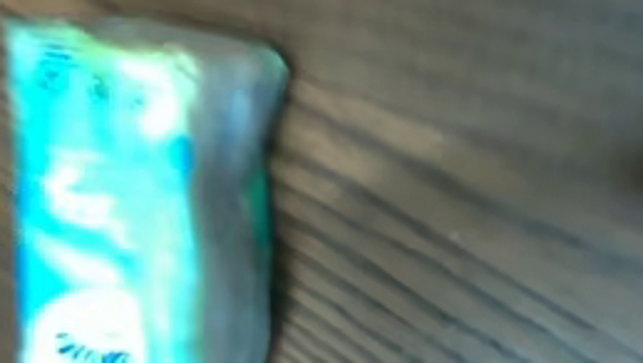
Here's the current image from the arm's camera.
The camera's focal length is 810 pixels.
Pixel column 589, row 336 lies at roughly 5.3 inches from the camera.
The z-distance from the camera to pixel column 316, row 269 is 6.2 inches.
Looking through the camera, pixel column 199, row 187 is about 5.3 inches away.
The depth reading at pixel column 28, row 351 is 6.5 inches.
